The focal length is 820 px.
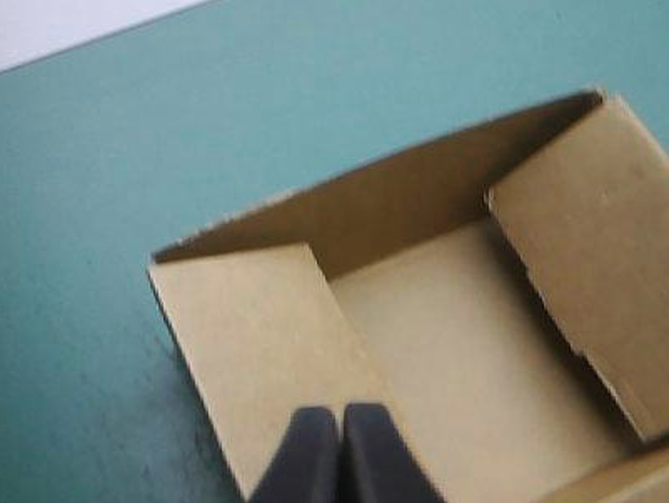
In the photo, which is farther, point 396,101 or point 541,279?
point 396,101

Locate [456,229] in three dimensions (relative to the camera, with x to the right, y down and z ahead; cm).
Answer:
(8.2, -1.5, 55.5)

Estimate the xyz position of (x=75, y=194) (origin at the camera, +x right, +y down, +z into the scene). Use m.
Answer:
(-0.175, -0.039, 0.560)

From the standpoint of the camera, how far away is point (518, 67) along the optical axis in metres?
0.629

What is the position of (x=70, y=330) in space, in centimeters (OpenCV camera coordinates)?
(-16.3, 4.9, 51.3)

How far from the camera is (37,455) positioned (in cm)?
47.6

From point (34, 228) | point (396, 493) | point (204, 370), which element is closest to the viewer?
point (396, 493)

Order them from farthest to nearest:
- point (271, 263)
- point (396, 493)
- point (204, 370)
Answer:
1. point (271, 263)
2. point (204, 370)
3. point (396, 493)

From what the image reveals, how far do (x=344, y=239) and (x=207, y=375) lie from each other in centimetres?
15.6

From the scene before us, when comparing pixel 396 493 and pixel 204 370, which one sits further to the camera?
pixel 204 370

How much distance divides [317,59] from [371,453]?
0.552 m

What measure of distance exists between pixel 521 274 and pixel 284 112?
205 mm

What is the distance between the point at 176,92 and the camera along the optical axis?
60.5cm

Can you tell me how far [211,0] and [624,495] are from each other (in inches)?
18.76

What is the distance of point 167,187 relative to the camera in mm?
566

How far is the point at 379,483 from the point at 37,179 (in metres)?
0.522

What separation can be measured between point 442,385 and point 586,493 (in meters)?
0.119

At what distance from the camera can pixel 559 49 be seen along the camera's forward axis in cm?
63.8

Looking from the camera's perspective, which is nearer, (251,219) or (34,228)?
(251,219)

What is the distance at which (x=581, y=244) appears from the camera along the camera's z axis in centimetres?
48.5

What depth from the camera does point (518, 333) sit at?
1.711 feet

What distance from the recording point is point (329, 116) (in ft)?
1.969

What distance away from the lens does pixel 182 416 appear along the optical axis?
490 millimetres
